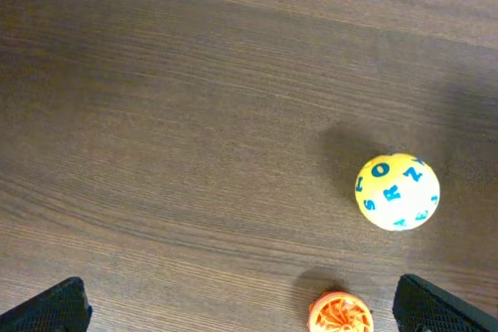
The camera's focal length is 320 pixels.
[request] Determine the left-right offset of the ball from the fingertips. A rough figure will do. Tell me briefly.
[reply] Best guess: 12 cm right.
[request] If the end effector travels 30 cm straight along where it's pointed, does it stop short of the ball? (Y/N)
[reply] N
